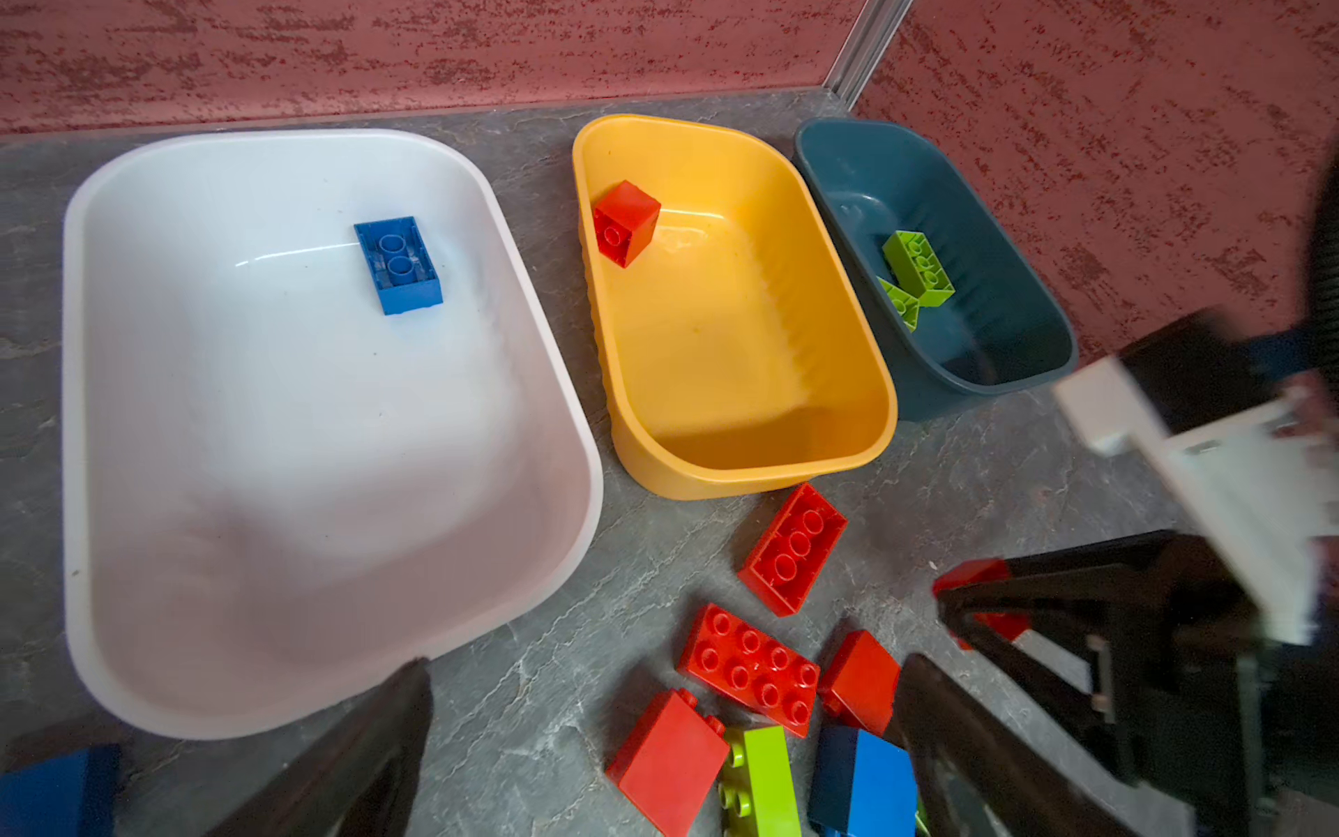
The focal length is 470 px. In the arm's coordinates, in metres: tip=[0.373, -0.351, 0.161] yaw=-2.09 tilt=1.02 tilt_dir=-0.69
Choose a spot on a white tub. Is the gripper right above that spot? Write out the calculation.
White tub: pixel (216, 435)
Where the gripper would land: (576, 704)
Error right in the picture ≈ -0.176 m
Error up in the picture ≈ 0.103 m
Picture right, in the arm's axes = (cos(yaw), sin(yaw)) = (cos(-2.09), sin(-2.09)) = (-0.496, -0.868)
Picture up, in the arm's axes = (-sin(yaw), cos(yaw)) = (0.868, -0.496)
Move = error right × picture right + error up × picture up = -0.176 × (-0.496, -0.868) + 0.103 × (0.868, -0.496) = (0.177, 0.102) m
Target = tip + move = (0.373, -0.351) + (0.177, 0.102) = (0.550, -0.249) m
Distance to move = √(0.177² + 0.102²) = 0.204 m
Lined up (within 0.02 m)? 0.204 ≥ 0.02, so no
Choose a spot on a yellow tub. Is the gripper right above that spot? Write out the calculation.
Yellow tub: pixel (723, 349)
Where the gripper would land: (576, 704)
Error right in the picture ≈ 0.085 m
Error up in the picture ≈ 0.200 m
Picture right, in the arm's axes = (cos(yaw), sin(yaw)) = (cos(-2.09), sin(-2.09)) = (-0.496, -0.868)
Picture up, in the arm's axes = (-sin(yaw), cos(yaw)) = (0.868, -0.496)
Move = error right × picture right + error up × picture up = 0.085 × (-0.496, -0.868) + 0.200 × (0.868, -0.496) = (0.131, -0.173) m
Target = tip + move = (0.373, -0.351) + (0.131, -0.173) = (0.504, -0.524) m
Distance to move = √(0.131² + (-0.173)²) = 0.217 m
Lined up (within 0.02 m)? 0.217 ≥ 0.02, so no
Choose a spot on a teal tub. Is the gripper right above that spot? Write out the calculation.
Teal tub: pixel (1014, 310)
Where the gripper would land: (576, 704)
Error right in the picture ≈ 0.321 m
Error up in the picture ≈ 0.251 m
Picture right, in the arm's axes = (cos(yaw), sin(yaw)) = (cos(-2.09), sin(-2.09)) = (-0.496, -0.868)
Picture up, in the arm's axes = (-sin(yaw), cos(yaw)) = (0.868, -0.496)
Move = error right × picture right + error up × picture up = 0.321 × (-0.496, -0.868) + 0.251 × (0.868, -0.496) = (0.059, -0.403) m
Target = tip + move = (0.373, -0.351) + (0.059, -0.403) = (0.432, -0.754) m
Distance to move = √(0.059² + (-0.403)²) = 0.407 m
Lined up (within 0.02 m)? 0.407 ≥ 0.02, so no
